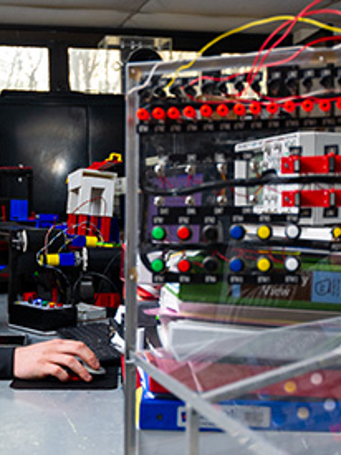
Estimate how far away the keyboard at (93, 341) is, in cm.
160.4
